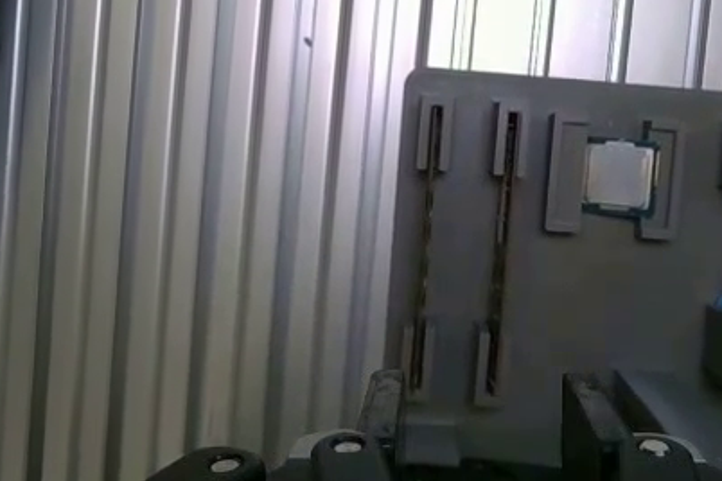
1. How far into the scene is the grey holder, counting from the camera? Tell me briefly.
About 35.5 centimetres.
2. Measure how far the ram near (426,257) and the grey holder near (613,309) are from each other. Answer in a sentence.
It comes to 9.7 centimetres.
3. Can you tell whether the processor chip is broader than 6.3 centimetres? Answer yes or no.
No
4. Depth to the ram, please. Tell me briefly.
34.9 centimetres or so.
